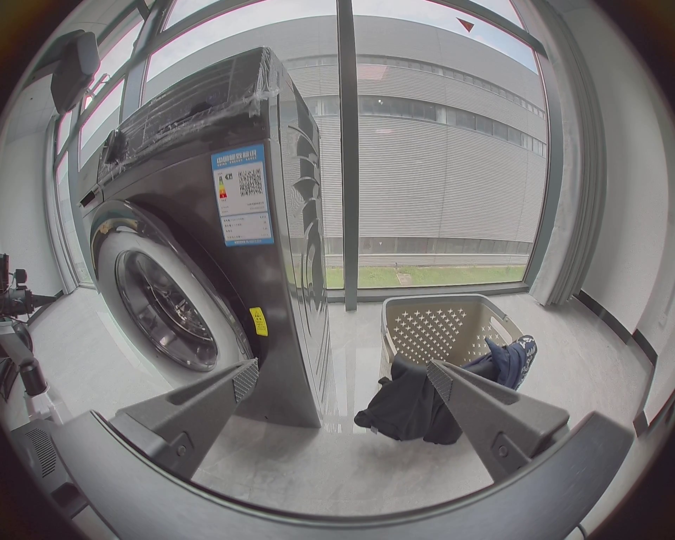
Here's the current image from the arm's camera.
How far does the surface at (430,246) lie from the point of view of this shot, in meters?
1.04 m or so.
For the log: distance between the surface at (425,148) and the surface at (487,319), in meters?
That's roughly 0.85 m.
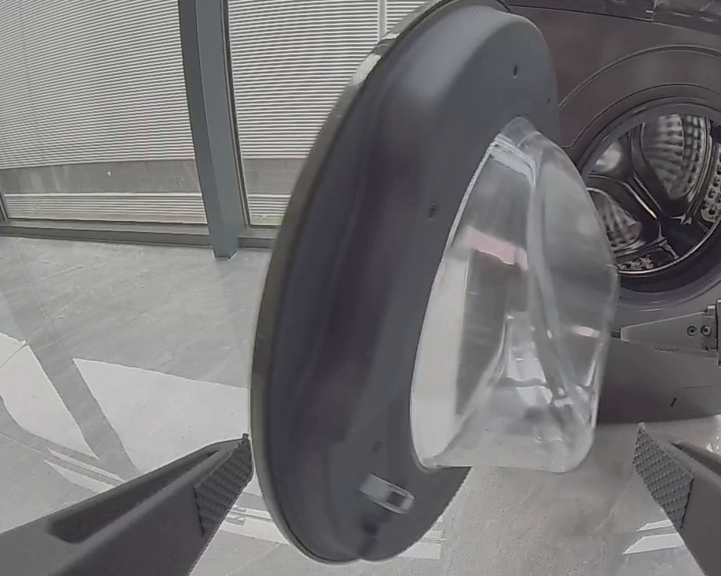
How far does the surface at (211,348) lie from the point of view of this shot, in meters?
1.03 m or so.
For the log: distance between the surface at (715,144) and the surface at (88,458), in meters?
That's roughly 1.25 m.
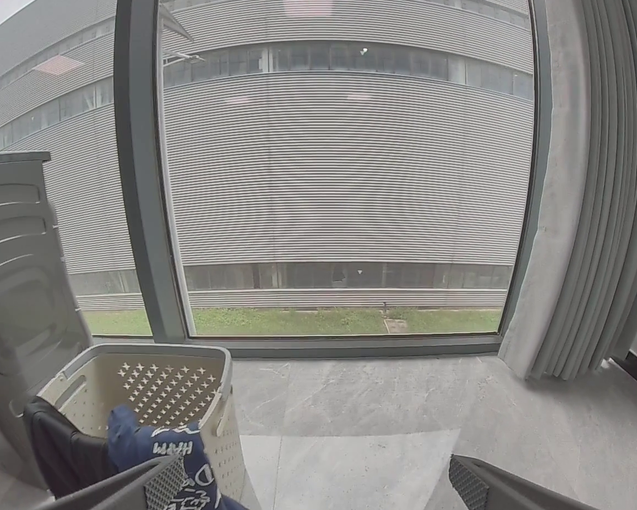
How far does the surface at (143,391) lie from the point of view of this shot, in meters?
0.57 m or so.
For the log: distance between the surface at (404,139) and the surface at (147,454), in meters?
That's roughly 1.11 m.
